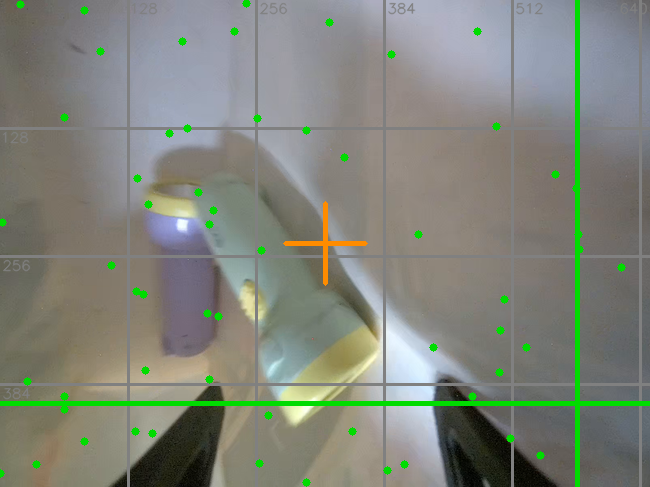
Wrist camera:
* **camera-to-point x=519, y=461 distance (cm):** 6.5
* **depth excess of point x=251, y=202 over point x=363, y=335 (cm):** 2.7
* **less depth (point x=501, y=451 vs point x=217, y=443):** point x=501, y=451
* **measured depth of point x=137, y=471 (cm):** 6.1
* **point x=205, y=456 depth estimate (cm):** 8.4
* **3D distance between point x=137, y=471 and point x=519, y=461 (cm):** 8.8
